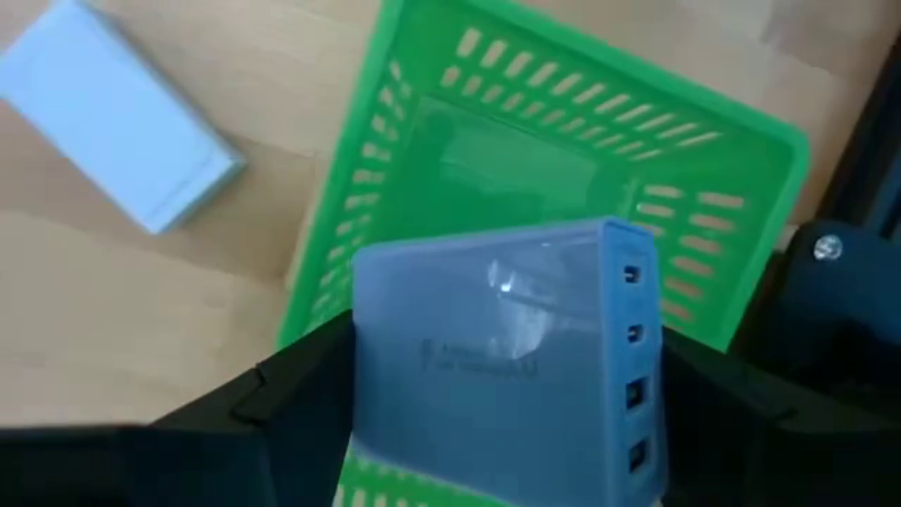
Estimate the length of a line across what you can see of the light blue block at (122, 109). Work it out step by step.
Actual span ≈ 3.6 cm
Edges: (72, 160), (158, 74)
Apparent span = √((158 − 72)² + (160 − 74)²) = 122 px
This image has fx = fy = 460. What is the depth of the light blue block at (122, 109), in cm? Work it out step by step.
Depth = focal length × actual span / apparent span = 460 × 3.6 / 122 = 13.6 cm
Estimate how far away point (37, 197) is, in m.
0.149
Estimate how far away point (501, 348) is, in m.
0.077
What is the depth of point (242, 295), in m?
0.163
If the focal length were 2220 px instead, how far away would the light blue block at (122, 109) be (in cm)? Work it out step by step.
Depth = focal length × actual span / apparent span = 2220 × 3.6 / 122 = 65.5 cm
